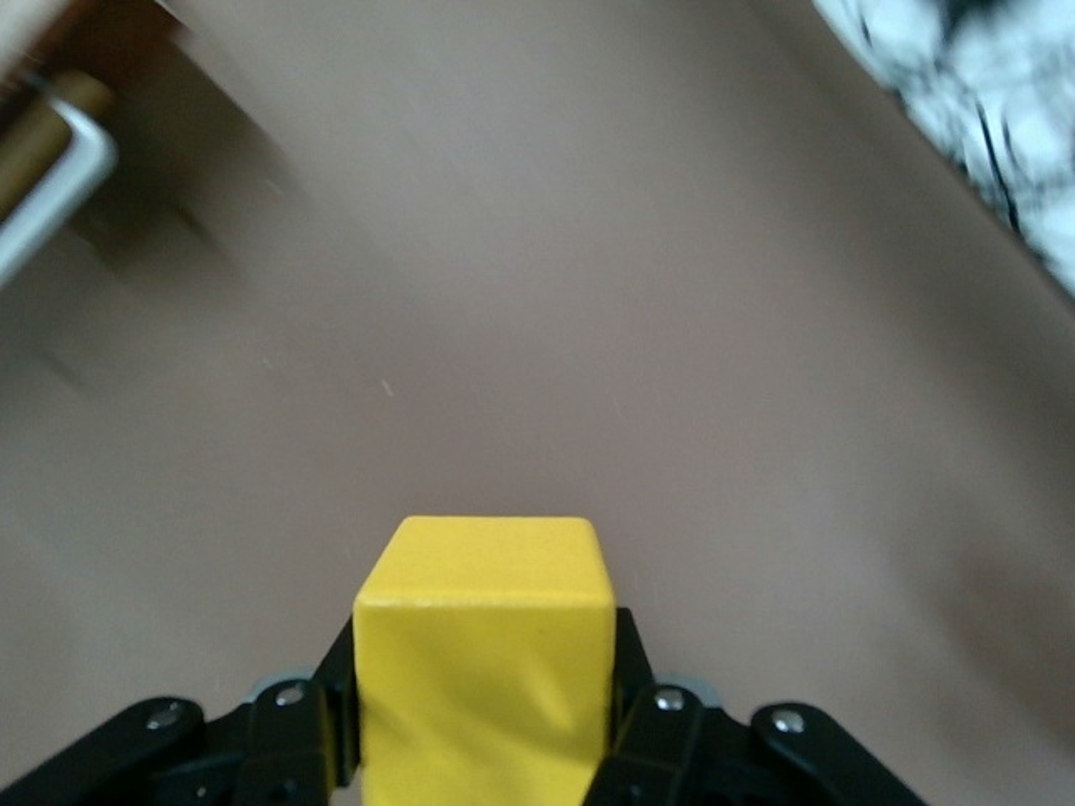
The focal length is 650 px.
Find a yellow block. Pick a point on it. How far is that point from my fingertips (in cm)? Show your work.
Where the fingertips would meet: pixel (499, 642), depth ≈ 16.4 cm
Yellow block: pixel (487, 613), depth ≈ 12.5 cm
Ahead = object depth − fingertip depth = 12.5 − 16.4 = -3.9 cm
Right of the fingertips ≈ 0.0 cm
Down from the fingertips ≈ -2.0 cm
Distance = √(ahead² + right² + down²) = √((-3.9)² + 0.0² + (-2.0)²) = 4.4 cm
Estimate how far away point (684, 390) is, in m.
0.543
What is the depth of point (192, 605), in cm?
56.8
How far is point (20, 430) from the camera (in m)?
0.556
